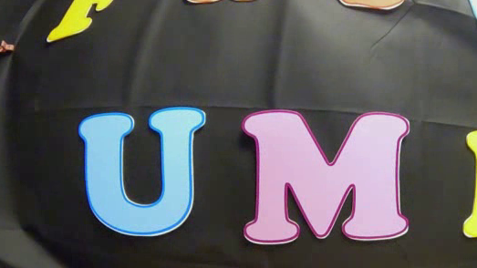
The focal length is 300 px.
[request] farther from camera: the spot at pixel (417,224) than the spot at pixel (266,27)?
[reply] No.
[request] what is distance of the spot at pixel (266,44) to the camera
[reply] 688 millimetres.
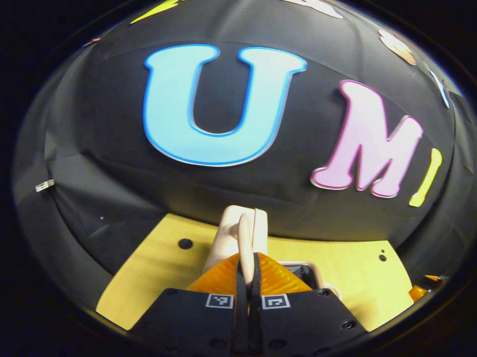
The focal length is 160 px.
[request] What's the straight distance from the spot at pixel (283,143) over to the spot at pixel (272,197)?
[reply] 161 millimetres.
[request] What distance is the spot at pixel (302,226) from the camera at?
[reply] 471 millimetres.
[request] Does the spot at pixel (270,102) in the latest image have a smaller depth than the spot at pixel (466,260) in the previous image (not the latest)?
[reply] Yes.
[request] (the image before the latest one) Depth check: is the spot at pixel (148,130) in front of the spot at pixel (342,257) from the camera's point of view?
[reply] No.
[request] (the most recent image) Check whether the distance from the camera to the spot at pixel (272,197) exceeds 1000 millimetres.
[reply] No.
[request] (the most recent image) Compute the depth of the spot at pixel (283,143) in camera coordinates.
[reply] 311 millimetres.
